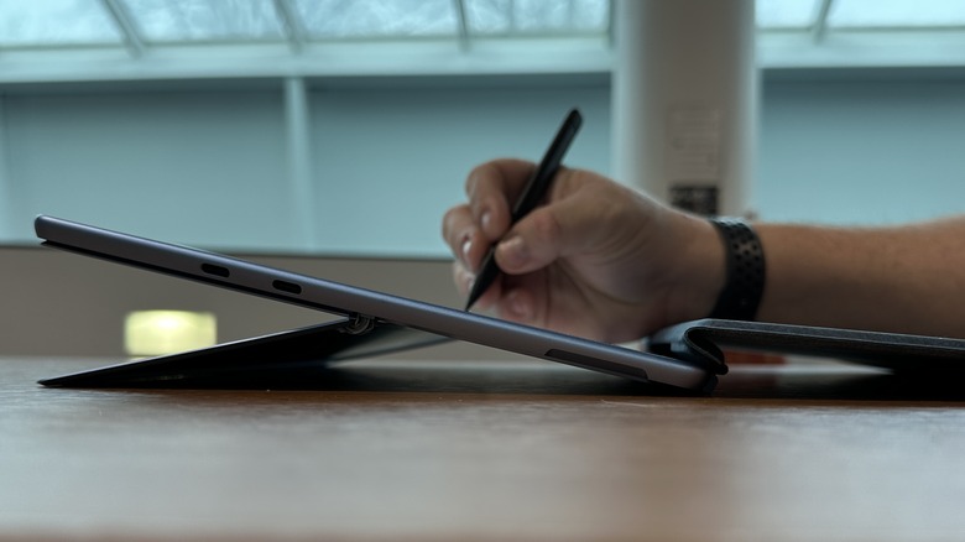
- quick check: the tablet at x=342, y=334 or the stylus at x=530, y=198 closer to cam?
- the tablet
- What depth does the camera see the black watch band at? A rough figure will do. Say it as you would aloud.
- fifty-three centimetres
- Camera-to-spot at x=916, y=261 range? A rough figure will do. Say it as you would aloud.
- fifty-three centimetres
